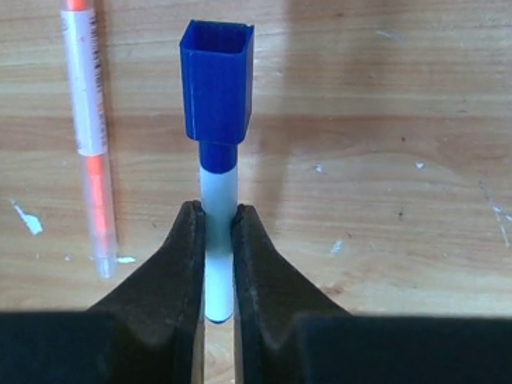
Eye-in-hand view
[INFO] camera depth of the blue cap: 11.0 centimeters
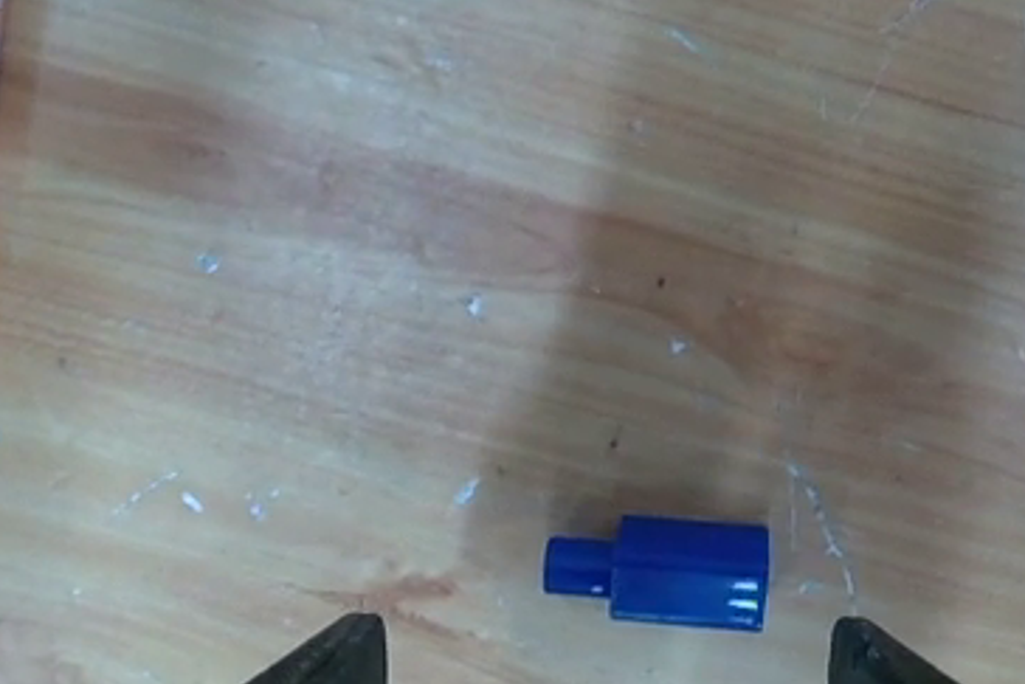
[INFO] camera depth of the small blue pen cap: 15.9 centimeters
